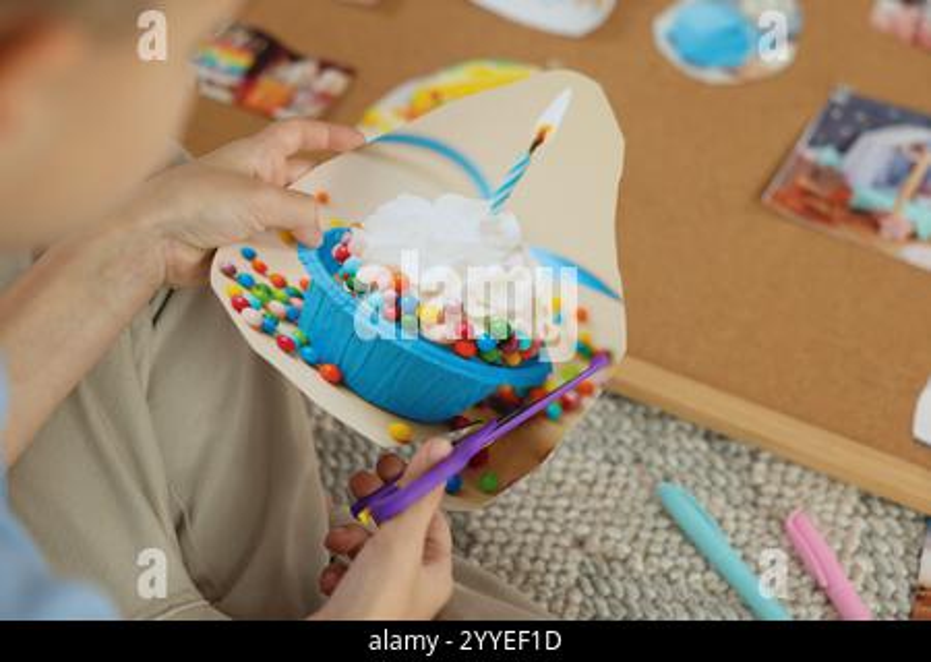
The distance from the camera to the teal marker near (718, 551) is 106.2 centimetres.
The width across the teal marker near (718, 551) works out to 1.6 centimetres.
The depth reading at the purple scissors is 81.2 centimetres.
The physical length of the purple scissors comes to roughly 13.3 centimetres.
